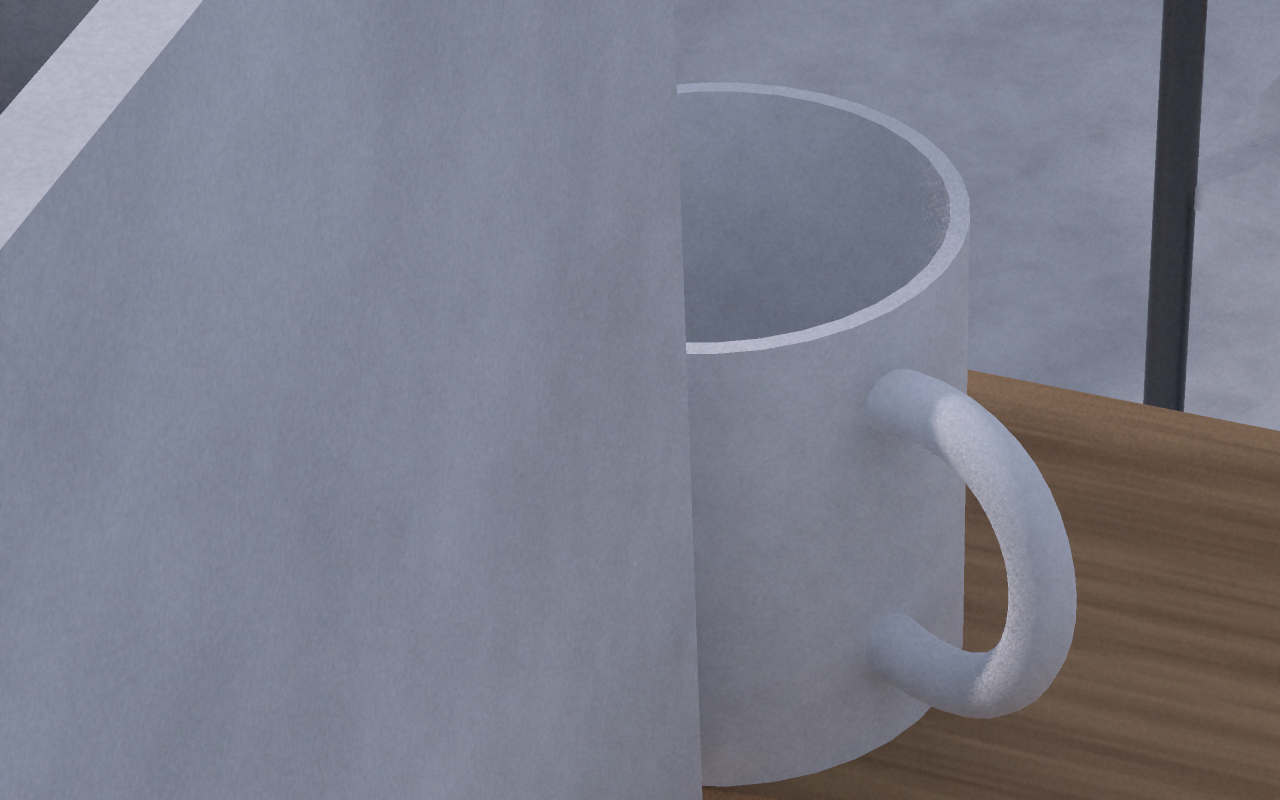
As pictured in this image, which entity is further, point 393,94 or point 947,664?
point 947,664

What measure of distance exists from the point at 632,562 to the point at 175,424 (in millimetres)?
171

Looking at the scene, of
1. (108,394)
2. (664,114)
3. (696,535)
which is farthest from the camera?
(696,535)

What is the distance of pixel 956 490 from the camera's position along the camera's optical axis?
1.826ft

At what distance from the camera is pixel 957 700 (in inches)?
21.10

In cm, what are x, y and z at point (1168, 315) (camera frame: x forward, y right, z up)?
(175.3, 26.1, 4.2)

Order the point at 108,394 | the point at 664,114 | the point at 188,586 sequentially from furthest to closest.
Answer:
the point at 664,114, the point at 188,586, the point at 108,394

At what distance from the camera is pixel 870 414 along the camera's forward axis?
52.4 cm

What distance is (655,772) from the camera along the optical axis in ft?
1.657

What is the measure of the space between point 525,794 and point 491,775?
0.055 ft

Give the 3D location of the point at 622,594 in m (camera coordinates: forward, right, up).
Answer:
(0.474, -0.002, -0.026)

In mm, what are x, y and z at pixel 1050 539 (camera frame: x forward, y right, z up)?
(509, 59, -20)

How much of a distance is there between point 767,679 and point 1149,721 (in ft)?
0.215

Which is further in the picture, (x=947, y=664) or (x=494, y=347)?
(x=947, y=664)

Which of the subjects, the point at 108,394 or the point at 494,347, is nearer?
the point at 108,394

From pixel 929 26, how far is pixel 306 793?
87.18 inches

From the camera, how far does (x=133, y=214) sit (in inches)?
11.71

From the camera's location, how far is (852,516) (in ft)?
1.751

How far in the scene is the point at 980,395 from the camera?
644 millimetres

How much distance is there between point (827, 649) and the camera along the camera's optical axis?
0.545 meters

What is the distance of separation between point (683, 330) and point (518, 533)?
7.4 cm

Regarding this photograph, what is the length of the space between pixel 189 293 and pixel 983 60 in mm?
2212

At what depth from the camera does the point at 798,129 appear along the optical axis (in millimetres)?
575
